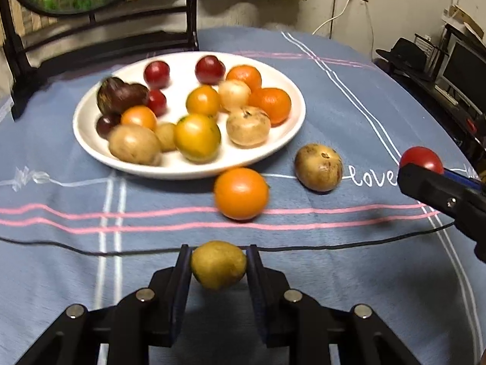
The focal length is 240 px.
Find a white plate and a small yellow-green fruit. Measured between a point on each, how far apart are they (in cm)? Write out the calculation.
White plate: at (279, 141), depth ≈ 18.1 cm
Small yellow-green fruit: at (219, 264), depth ≈ 10.6 cm
Difference in the image plane ≈ 8.8 cm
Depth difference = 18.1 − 10.6 = 7.5 cm
Total distance = √(difference in the image plane² + depth difference²) = √(8.8² + 7.5²) = 11.6 cm
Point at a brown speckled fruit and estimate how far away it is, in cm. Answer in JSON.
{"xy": [318, 167], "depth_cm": 18.1}
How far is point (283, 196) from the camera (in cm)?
19.3
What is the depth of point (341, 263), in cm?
15.3
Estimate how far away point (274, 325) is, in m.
0.069
